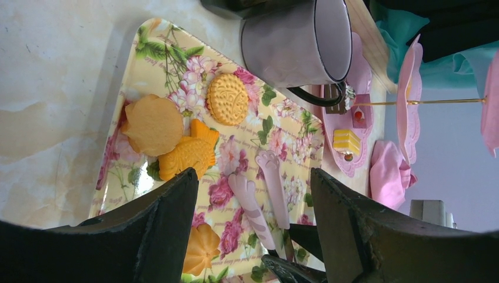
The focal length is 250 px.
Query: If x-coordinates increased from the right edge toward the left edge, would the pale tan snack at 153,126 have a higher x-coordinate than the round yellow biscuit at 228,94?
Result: Yes
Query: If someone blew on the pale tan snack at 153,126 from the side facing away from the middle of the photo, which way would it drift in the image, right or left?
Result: Right
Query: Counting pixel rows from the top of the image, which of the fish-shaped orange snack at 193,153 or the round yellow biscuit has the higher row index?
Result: The fish-shaped orange snack
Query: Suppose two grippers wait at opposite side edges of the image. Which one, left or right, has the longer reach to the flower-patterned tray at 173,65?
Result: Right
